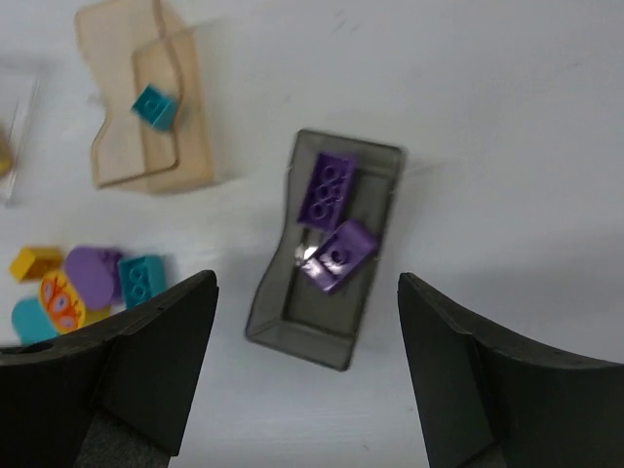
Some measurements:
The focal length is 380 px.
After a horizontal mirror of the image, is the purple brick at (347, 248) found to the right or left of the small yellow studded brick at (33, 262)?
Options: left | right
left
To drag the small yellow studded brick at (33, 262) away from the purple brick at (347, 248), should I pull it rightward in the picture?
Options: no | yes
no
